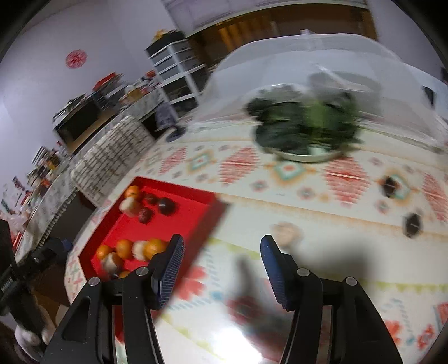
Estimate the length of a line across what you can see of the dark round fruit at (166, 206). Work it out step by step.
True size ≈ 2.9 cm
Endpoints: (158, 202), (174, 210)
Apparent size = √((174 - 158)² + (210 - 202)²) = 18 px
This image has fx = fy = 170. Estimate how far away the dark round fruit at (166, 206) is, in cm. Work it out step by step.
Depth = focal length × true size / apparent size = 170 × 2.9 / 18 = 27.4 cm
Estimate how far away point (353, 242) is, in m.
0.142
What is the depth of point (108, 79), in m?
1.102
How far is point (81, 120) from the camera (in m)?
0.876
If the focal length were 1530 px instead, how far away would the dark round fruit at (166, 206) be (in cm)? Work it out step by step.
Depth = focal length × true size / apparent size = 1530 × 2.9 / 18 = 246.5 cm
